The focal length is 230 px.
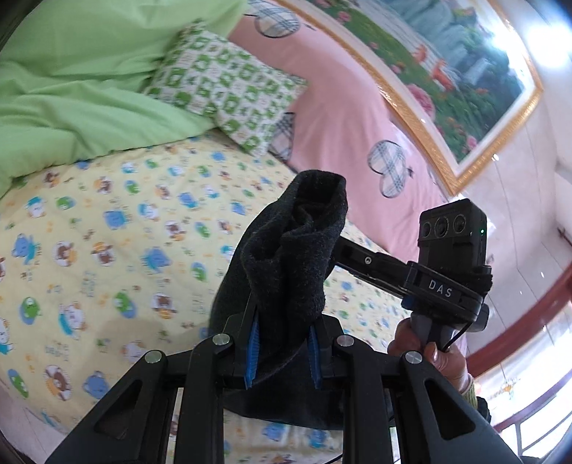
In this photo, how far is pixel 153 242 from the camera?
0.865 feet

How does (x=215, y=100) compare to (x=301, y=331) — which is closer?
(x=301, y=331)

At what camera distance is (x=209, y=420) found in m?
0.039

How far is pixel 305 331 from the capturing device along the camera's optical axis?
9.5cm

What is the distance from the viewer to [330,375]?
6.2 centimetres

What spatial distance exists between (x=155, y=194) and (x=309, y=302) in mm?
321

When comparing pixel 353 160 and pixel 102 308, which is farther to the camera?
pixel 353 160

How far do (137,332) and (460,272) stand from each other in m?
0.298

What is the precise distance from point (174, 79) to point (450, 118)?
3.464 feet

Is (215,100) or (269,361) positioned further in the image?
(215,100)

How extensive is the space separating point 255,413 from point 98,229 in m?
0.287

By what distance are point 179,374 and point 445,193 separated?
1.240 meters

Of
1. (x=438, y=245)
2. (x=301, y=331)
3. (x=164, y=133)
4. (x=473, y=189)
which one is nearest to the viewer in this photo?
(x=301, y=331)

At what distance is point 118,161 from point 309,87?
1.666ft

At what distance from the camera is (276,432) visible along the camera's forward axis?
19.6 centimetres

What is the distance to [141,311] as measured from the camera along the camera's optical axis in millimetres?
197

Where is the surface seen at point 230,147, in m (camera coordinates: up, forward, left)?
(0.217, 0.545, 0.143)

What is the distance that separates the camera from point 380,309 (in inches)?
22.15

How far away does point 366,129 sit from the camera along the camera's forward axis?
0.605 meters

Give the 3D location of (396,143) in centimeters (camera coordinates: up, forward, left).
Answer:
(31.1, 68.1, -38.2)

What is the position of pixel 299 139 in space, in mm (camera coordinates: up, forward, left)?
(268, 622, -41)

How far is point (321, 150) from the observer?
2.084 ft

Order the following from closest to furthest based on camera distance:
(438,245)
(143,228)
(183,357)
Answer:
(183,357), (438,245), (143,228)
